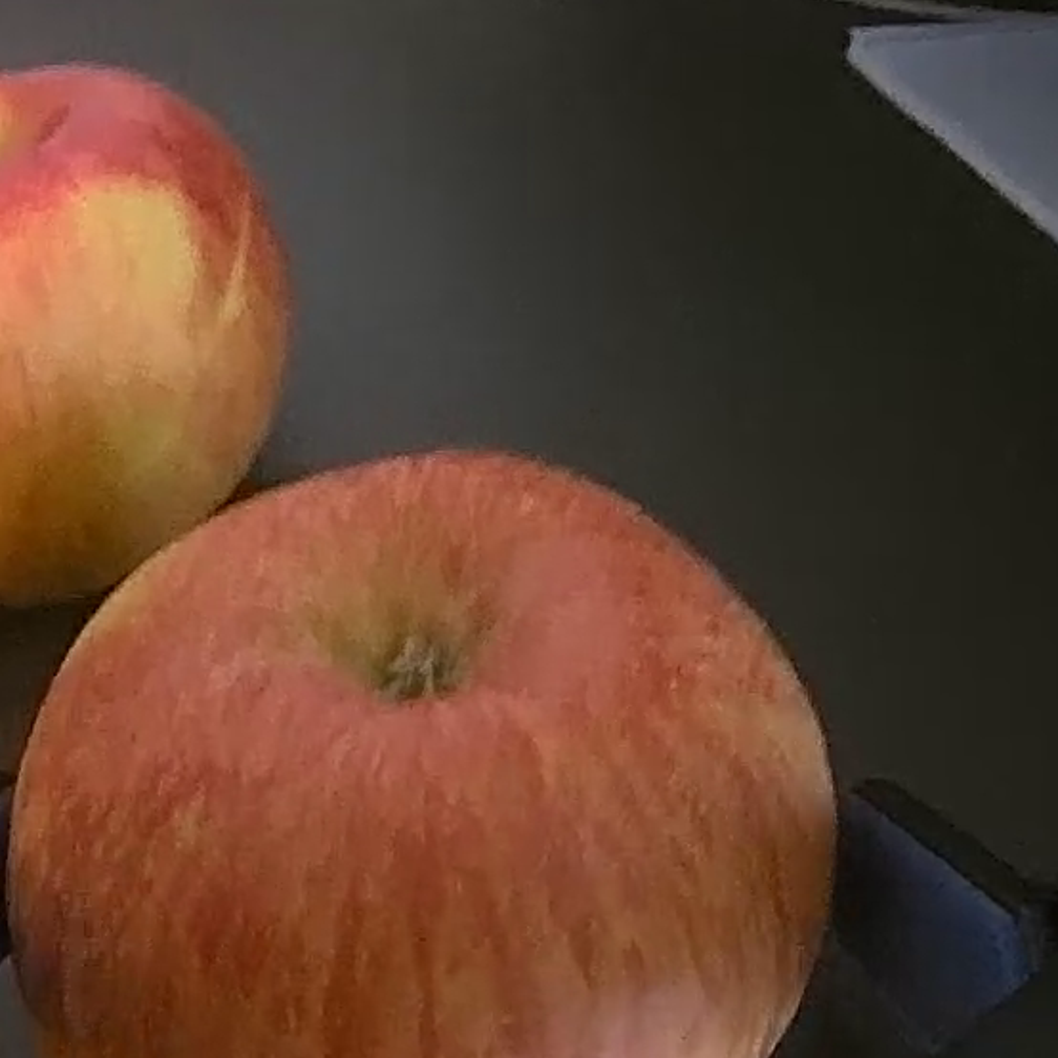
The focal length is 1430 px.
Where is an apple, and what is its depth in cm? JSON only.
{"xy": [423, 778], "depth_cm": 9.6}
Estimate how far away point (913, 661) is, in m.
0.199
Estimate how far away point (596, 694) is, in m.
0.103
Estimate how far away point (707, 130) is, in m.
0.324
